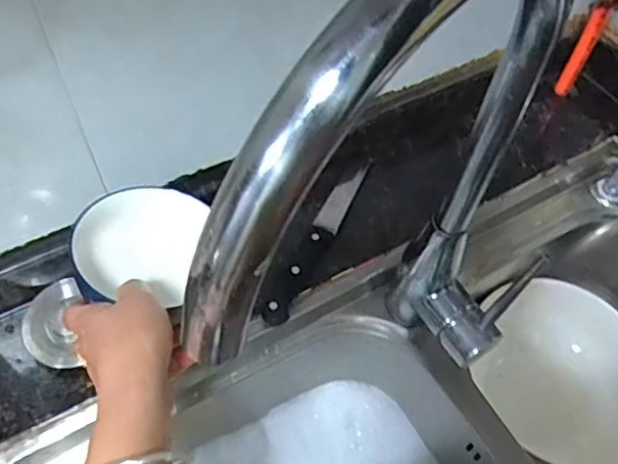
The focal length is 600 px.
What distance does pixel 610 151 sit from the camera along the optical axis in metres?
0.687

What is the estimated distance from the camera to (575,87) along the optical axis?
0.747 meters

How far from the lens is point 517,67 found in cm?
31.9

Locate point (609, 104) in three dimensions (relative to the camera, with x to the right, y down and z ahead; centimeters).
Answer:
(36.6, -15.5, 73.6)

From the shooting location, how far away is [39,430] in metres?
0.480

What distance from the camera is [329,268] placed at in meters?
0.572

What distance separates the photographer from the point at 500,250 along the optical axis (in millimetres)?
756

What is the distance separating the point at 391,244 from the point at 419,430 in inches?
7.66

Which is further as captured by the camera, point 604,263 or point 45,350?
point 604,263

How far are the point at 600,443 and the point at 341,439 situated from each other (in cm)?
27.2

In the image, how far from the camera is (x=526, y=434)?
2.193ft

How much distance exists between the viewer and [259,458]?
603 mm

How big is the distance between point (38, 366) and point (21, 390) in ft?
0.074

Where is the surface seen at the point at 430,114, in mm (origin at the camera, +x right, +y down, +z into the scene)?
(138, -132, 682)

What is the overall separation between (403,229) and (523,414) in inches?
10.25

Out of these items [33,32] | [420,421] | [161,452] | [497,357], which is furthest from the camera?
[497,357]

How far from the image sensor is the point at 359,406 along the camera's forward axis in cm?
64.2

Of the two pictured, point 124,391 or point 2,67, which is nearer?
point 124,391

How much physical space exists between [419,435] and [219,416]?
0.210 m

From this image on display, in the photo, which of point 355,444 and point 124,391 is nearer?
point 124,391

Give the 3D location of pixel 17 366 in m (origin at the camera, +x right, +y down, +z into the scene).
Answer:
(-0.244, 0.113, 0.506)

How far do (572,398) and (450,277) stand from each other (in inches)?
10.38

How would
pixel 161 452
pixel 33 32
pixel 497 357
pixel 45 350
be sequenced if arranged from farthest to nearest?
1. pixel 497 357
2. pixel 45 350
3. pixel 33 32
4. pixel 161 452
